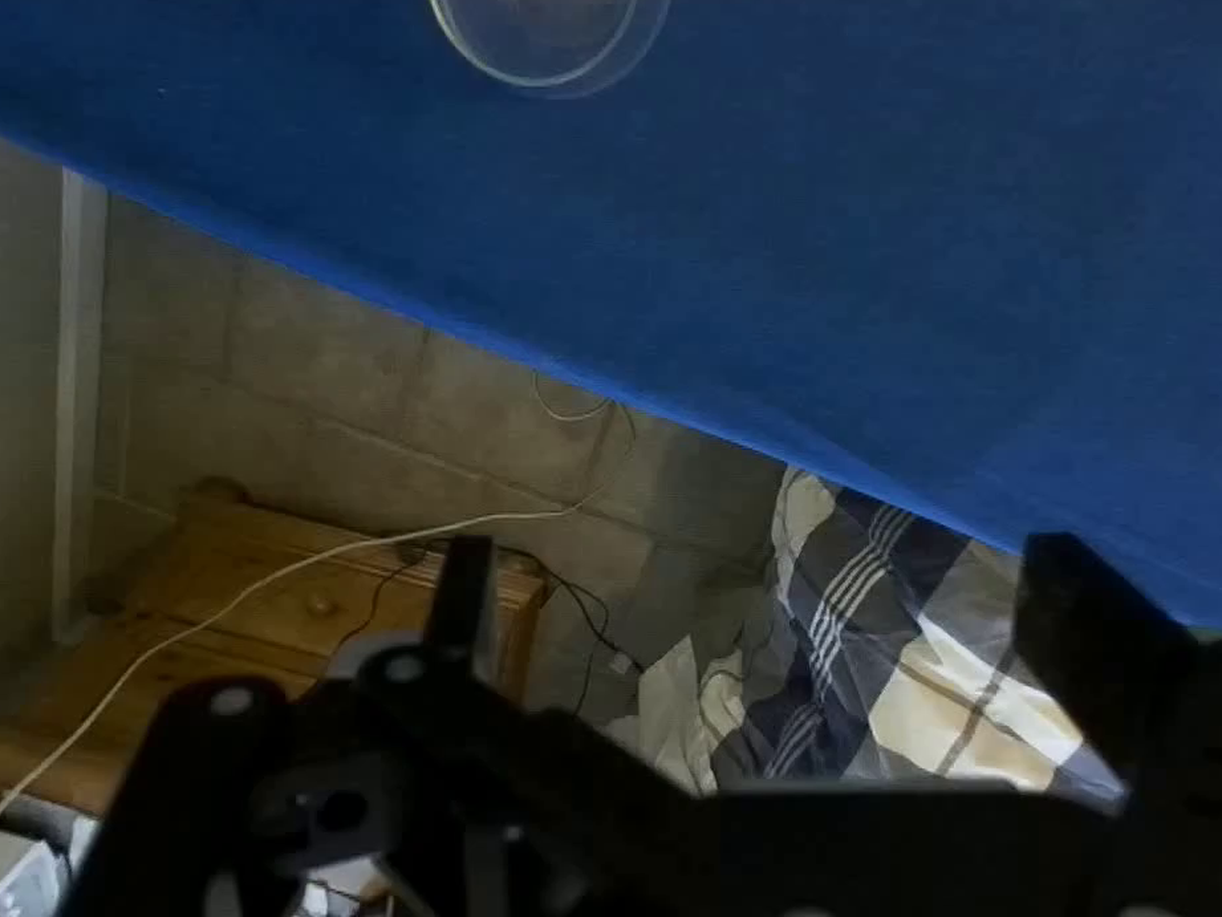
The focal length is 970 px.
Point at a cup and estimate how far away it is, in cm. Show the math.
Pixel: (545, 41)
Opposite edges: (442, 29), (661, 29)
Size in the image = 661 - 442 = 219 px
Physical size ≈ 9.4 cm
Depth = focal length · physical size / size in the image = 970 · 9.4 / 219 = 41.6 cm
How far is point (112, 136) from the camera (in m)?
0.472
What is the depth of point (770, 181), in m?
0.449
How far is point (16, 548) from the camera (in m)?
1.678
